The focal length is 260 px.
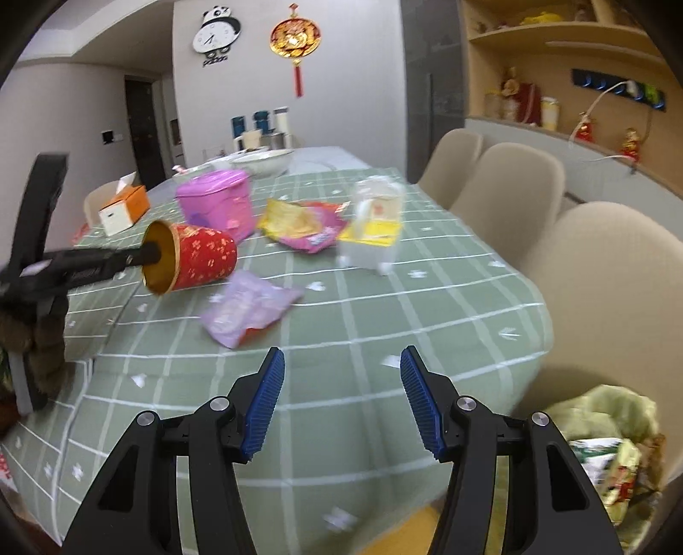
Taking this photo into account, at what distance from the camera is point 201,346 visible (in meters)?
0.185

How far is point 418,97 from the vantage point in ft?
4.747

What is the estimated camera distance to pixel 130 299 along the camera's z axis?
23.9 cm

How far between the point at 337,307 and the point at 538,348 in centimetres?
17.8

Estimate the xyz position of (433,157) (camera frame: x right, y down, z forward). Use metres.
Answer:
(0.480, -0.682, 1.212)

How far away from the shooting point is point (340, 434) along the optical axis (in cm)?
13.1

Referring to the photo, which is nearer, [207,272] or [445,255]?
[207,272]

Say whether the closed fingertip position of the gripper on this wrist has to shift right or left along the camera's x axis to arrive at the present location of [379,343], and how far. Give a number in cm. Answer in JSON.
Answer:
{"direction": "right", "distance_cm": 2.5}

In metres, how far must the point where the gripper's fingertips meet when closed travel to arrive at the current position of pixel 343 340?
0.058

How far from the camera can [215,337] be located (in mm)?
193

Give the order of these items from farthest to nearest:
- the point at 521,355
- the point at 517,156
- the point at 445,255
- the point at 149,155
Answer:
the point at 149,155 → the point at 517,156 → the point at 445,255 → the point at 521,355

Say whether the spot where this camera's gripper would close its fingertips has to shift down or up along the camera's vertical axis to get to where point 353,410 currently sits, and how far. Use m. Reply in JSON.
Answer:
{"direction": "down", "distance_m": 0.036}

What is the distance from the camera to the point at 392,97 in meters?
1.642

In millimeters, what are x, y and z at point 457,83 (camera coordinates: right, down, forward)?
(631, -1120, 1018)

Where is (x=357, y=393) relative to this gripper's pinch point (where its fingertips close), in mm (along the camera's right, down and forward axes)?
(8, 29, 23)

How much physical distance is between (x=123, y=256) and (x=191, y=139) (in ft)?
6.907

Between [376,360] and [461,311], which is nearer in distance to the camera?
[376,360]

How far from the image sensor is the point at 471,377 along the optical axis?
0.153m

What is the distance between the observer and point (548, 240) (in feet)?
1.733

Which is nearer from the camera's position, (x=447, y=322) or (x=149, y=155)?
(x=447, y=322)

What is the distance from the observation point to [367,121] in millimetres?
1757

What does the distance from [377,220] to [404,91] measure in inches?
80.01

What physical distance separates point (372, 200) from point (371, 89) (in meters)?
1.976

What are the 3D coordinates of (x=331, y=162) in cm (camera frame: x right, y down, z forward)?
(-3.3, -39.2, 76.0)

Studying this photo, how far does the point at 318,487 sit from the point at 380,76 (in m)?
2.254

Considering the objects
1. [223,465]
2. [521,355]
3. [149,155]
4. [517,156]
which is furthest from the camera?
[149,155]

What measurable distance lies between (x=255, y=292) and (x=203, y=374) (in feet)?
0.307
